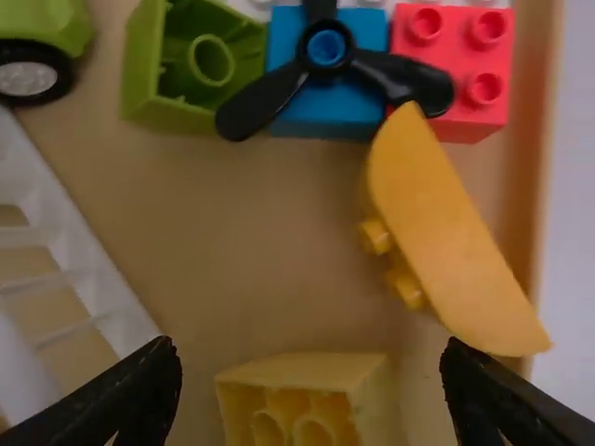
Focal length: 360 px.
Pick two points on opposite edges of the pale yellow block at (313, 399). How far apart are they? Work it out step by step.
True span ~ 5.2 cm
Edge pixels: (218, 399), (397, 399)
Span in the image = 397 - 218 = 179 px
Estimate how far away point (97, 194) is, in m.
0.122
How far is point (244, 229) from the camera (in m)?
0.118
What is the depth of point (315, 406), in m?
0.086
